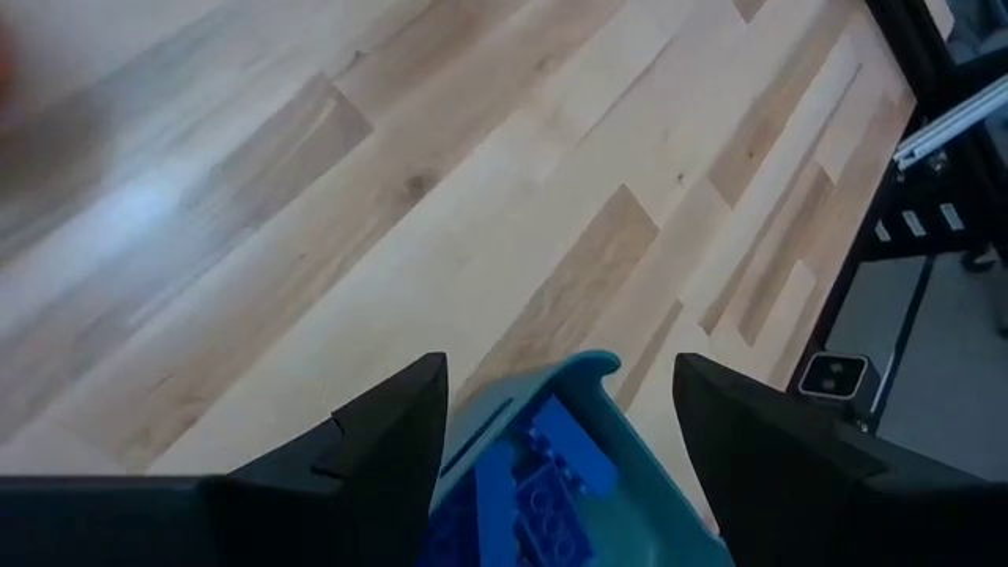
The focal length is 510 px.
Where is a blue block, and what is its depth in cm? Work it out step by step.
Position in the image: (561, 440)
Edge pixels: (558, 464), (590, 437)
Size in pixels = √((590 - 558)² + (464 - 437)²) = 42 px
Physical size ≈ 2.3 cm
Distance = focal length · physical size / size in pixels = 510 · 2.3 / 42 = 27.9 cm
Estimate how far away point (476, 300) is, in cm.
29.4
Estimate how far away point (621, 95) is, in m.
0.366
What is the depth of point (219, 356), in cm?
22.8
